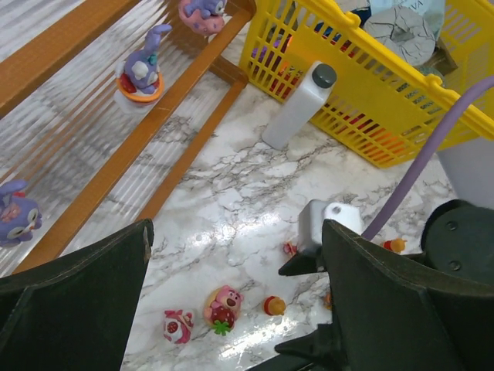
* **left or right the pink toy @ column 179, row 324:** Left.
* **the purple bunny toy @ column 19, row 212 L/R:** Left.
